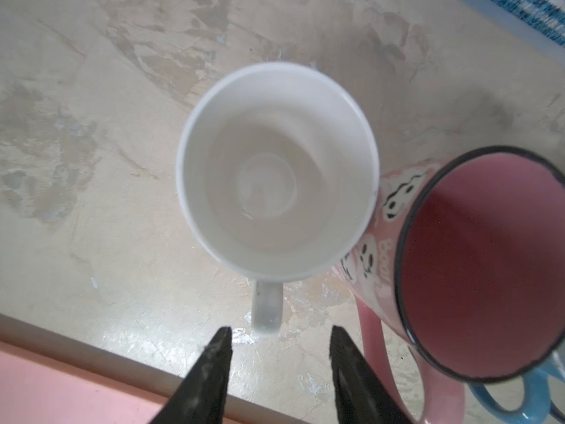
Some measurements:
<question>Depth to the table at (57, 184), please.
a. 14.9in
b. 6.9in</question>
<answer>b. 6.9in</answer>
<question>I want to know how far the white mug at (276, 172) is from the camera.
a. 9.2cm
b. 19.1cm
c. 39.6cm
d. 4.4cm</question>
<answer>b. 19.1cm</answer>
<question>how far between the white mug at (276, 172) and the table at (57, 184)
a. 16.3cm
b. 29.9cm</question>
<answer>a. 16.3cm</answer>
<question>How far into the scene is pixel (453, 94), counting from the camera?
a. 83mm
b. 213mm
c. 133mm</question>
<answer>b. 213mm</answer>
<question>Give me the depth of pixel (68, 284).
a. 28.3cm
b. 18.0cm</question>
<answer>b. 18.0cm</answer>
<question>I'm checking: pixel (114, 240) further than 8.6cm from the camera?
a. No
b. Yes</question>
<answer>b. Yes</answer>
